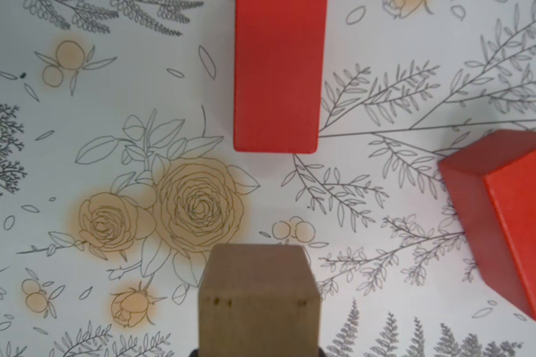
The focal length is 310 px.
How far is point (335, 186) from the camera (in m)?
0.135
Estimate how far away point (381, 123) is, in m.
0.130
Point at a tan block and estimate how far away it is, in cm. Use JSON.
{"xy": [259, 294], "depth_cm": 6.9}
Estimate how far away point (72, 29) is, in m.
0.125
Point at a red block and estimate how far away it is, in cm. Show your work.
Location: (278, 50)
Edges: (235, 48), (323, 51)
Apparent span = √((323 − 235)² + (51 − 48)²) = 88 px
Actual span ≈ 2.8 cm
Depth = focal length × actual span / apparent span = 310 × 2.8 / 88 = 9.9 cm
